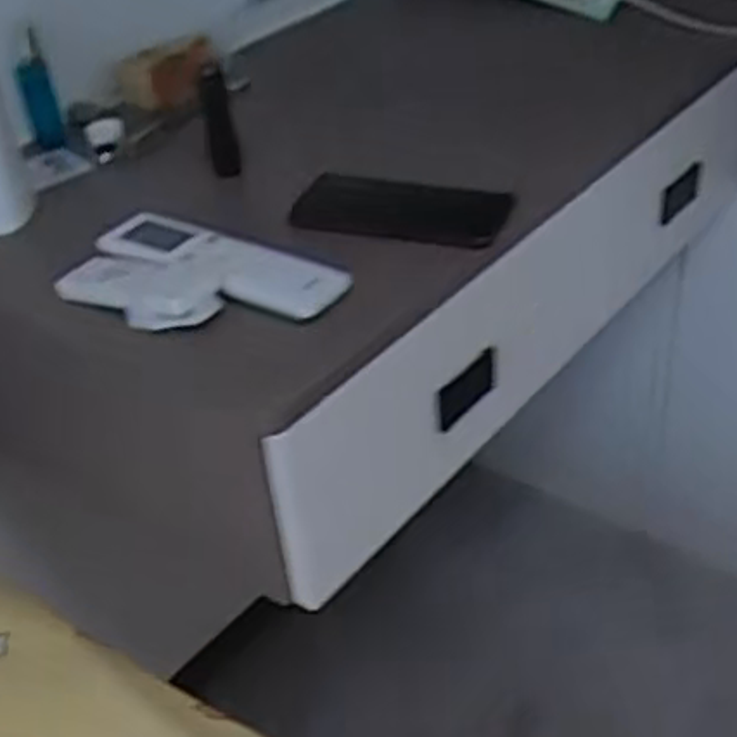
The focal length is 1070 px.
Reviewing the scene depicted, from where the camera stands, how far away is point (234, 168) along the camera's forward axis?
95.4cm

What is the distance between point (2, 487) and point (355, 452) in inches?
16.38

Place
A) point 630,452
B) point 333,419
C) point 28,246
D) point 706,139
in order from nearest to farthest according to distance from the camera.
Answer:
point 333,419 < point 28,246 < point 706,139 < point 630,452

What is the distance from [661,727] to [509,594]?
0.876ft

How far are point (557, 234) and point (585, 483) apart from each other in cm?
45.6

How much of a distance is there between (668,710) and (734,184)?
67.1cm

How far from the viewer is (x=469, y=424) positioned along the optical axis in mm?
855

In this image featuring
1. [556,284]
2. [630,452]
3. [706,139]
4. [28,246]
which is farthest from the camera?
[630,452]

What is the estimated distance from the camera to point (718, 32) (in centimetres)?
132.9

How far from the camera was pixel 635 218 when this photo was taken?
1.062 meters

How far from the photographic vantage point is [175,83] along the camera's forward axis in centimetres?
103.3

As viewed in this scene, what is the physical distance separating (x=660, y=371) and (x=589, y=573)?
33.8 cm

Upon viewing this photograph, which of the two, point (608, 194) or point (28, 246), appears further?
point (608, 194)

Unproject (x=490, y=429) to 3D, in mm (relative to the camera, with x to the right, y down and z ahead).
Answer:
(105, 53, 911)

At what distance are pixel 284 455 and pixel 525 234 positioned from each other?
31.0 centimetres

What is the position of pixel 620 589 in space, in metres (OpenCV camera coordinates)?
(0.333, 0.291, 1.367)

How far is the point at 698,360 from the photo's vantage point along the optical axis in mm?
1275

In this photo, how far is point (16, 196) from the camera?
888 mm

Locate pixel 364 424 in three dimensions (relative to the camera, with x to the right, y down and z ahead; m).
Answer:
(-0.003, 0.039, 0.738)

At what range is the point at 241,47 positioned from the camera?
60.93 inches

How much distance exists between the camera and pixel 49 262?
83.8 cm

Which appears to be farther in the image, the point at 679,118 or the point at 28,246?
the point at 679,118

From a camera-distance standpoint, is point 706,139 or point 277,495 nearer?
point 277,495
